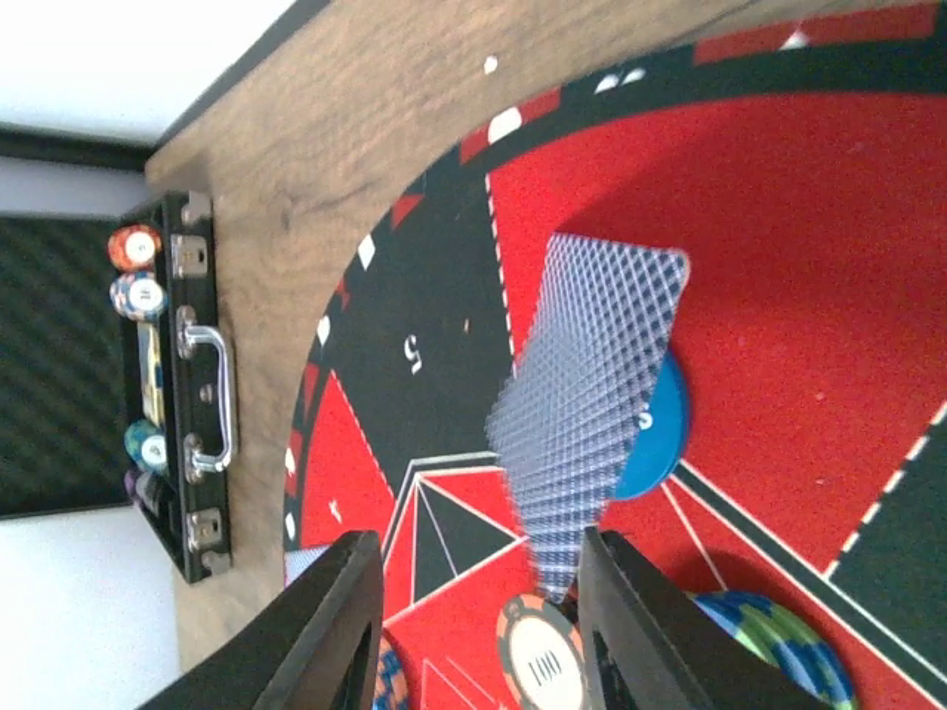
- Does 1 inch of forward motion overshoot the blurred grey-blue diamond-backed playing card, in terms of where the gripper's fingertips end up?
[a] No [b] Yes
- a
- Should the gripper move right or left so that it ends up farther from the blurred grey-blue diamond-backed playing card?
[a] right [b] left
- b
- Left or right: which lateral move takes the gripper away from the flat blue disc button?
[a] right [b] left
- b
